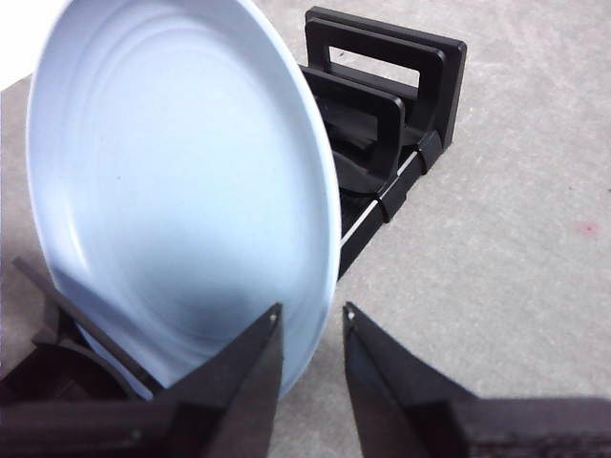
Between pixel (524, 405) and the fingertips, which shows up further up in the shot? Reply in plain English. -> The fingertips are further up in the shot.
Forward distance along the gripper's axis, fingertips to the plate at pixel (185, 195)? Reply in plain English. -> The plate at pixel (185, 195) lies ahead of the gripper tips, along the gripper axis, by 69 mm.
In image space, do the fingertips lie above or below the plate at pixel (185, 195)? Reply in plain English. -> The fingertips appear below the plate at pixel (185, 195) in the 2D image.
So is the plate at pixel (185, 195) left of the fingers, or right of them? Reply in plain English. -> To grasp the plate at pixel (185, 195), the jaws have to slide left.
